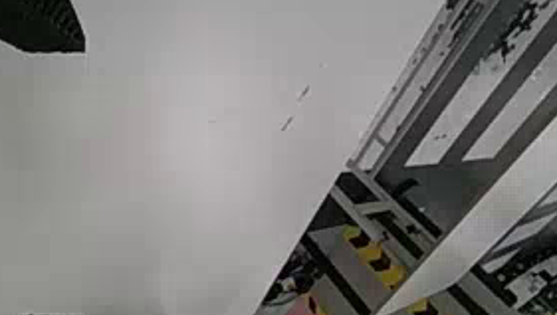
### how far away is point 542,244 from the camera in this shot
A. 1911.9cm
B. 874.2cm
B

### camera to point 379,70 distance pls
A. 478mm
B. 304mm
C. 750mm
A

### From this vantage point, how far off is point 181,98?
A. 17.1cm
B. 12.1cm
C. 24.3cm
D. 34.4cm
D

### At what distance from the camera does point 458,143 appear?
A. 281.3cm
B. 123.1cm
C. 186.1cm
A

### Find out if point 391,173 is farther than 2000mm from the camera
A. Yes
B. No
A

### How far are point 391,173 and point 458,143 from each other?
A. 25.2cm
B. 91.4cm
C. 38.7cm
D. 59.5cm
D

